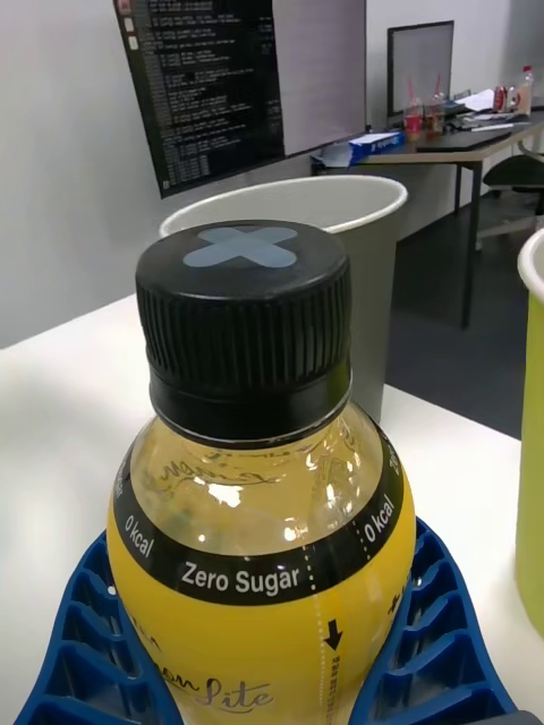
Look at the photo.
I'd like to know the distance between the bottle cap @ column 246, row 323 and point column 411, row 425. [inches]
Answer:
16.7 in
please estimate depth for the bottle cap @ column 246, row 323
[inches]
Answer:
2.7 in
Which has the larger distance to the camera, point column 122, row 382 or point column 411, row 425?
Answer:
Point column 122, row 382
